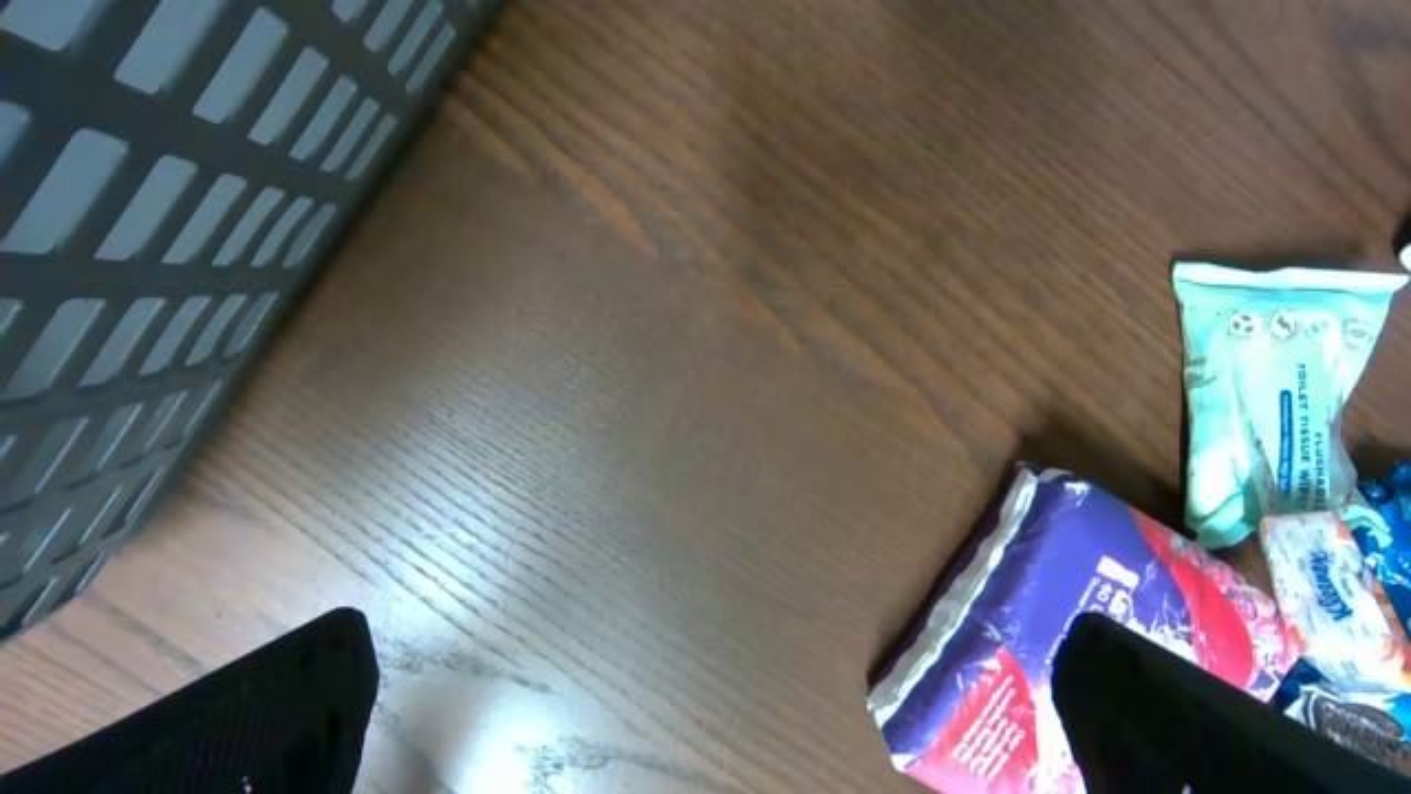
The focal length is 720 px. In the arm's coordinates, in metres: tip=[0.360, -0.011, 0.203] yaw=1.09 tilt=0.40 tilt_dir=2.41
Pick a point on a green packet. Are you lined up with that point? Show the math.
Green packet: pixel (1282, 327)
Where the gripper would land: (656, 443)
Gap right in the image ≈ 0.255 m
Gap up in the image ≈ 0.052 m
Image right, in the arm's axes = (cos(yaw), sin(yaw)) = (cos(1.09), sin(1.09)) = (0.462, 0.887)
Image up, in the arm's axes = (-sin(yaw), cos(yaw)) = (-0.887, 0.462)
Move = gap right × image right + gap up × image up = 0.255 × (0.462, 0.887) + 0.052 × (-0.887, 0.462) = (0.072, 0.250) m
Goal = tip + move = (0.360, -0.011) + (0.072, 0.250) = (0.432, 0.239) m
Distance to move = √(0.072² + 0.250²) = 0.260 m
Lined up (within 0.02 m)? 0.260 ≥ 0.02, so no
